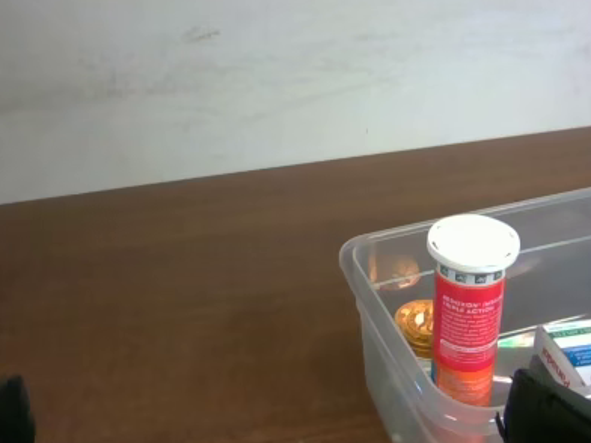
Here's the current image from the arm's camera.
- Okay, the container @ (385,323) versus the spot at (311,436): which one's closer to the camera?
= container @ (385,323)
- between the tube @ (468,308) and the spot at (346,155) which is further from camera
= spot at (346,155)
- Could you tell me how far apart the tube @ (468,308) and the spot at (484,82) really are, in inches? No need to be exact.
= 20
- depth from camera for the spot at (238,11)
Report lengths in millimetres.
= 555
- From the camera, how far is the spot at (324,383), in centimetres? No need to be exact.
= 32
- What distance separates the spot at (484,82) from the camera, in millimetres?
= 620
